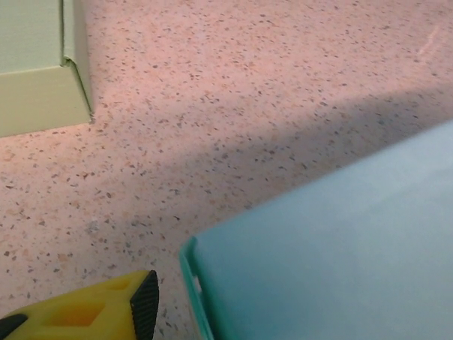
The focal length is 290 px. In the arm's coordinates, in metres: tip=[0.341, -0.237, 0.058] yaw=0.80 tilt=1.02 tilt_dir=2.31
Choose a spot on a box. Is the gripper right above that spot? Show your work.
Box: pixel (31, 76)
Spot straight below the gripper: (207, 308)
Error right in the picture: about -0.095 m
Error up in the picture: about 0.102 m
Picture right, in the arm's axes = (cos(yaw), sin(yaw)) = (cos(0.80), sin(0.80)) = (0.697, 0.717)
Picture up, in the arm's axes = (-sin(yaw), cos(yaw)) = (-0.717, 0.697)
Move = error right * picture right + error up * picture up = -0.095 * (0.697, 0.717) + 0.102 * (-0.717, 0.697) = (-0.139, 0.003) m
Goal = tip + move = (0.341, -0.237) + (-0.139, 0.003) = (0.202, -0.234) m
Distance to move = sqrt((-0.139)^2 + 0.003^2) = 0.139 m
Lined up (within 0.02 m)? 0.139 >= 0.02, so no
